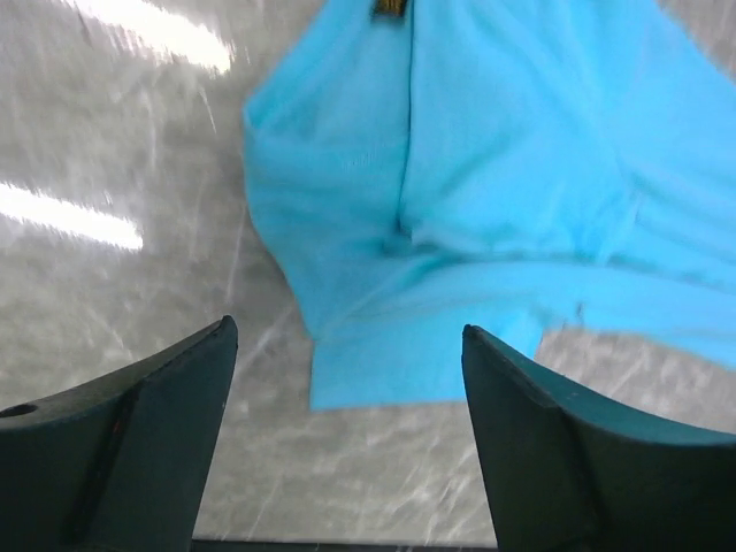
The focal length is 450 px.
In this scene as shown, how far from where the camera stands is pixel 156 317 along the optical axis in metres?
0.24

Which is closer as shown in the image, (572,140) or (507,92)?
(507,92)

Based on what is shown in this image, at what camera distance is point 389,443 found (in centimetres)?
32.6

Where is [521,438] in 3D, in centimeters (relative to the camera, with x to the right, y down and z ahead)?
(3.2, 3.3, 9.3)

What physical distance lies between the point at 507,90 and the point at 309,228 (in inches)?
5.34

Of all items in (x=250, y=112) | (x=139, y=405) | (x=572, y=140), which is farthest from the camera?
(x=572, y=140)

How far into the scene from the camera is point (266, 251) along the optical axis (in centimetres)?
24.9

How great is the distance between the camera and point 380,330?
28.7cm

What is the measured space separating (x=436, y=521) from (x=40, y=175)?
0.37 meters

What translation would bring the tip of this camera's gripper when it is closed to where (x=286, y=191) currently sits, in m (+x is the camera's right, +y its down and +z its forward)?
(-0.036, -0.064, 0.087)

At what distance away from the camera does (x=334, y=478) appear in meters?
0.32

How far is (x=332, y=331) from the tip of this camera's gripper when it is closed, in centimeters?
12.9

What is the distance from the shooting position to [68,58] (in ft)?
0.63

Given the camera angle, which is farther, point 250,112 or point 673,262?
point 673,262

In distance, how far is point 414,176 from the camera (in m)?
0.25

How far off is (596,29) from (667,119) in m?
0.09

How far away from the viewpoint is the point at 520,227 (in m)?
0.29

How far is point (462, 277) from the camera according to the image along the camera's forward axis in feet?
0.94

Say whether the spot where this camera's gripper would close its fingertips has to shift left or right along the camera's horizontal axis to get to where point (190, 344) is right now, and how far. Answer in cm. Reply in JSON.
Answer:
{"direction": "left", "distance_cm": 4.1}

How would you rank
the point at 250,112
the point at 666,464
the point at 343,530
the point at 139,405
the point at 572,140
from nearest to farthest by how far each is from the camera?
the point at 666,464, the point at 139,405, the point at 250,112, the point at 572,140, the point at 343,530

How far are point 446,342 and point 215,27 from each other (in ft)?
0.74

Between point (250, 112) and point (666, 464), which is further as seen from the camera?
point (250, 112)

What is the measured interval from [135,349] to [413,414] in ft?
0.62

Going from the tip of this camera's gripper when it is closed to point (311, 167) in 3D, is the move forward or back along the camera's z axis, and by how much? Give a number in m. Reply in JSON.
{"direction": "forward", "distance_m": 0.087}

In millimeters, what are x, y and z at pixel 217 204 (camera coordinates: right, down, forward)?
(-77, -39, 232)

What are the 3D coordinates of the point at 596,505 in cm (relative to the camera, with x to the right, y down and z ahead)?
(3.2, 3.2, 6.3)

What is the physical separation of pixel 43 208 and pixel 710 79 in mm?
418
